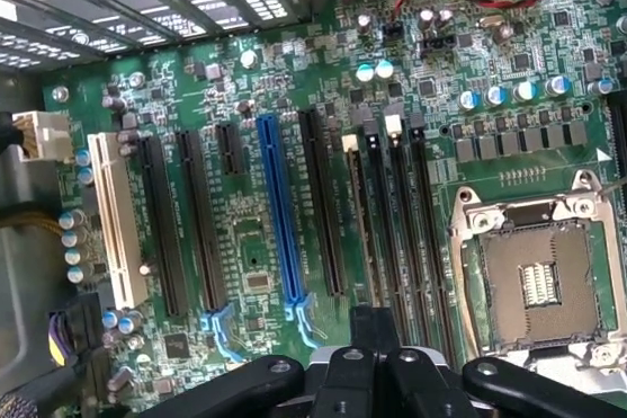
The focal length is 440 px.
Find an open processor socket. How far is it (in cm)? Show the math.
Pixel: (534, 276)
Edge pixels: (458, 300), (621, 278)
Apparent span = sqrt((621 - 458)**2 + (300 - 278)**2) = 164 px
Real span ~ 7.7 cm
Depth = focal length * real span / apparent span = 440 * 7.7 / 164 = 20.7 cm
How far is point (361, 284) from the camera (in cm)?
21.8
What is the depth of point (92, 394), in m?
0.21
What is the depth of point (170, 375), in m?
0.23
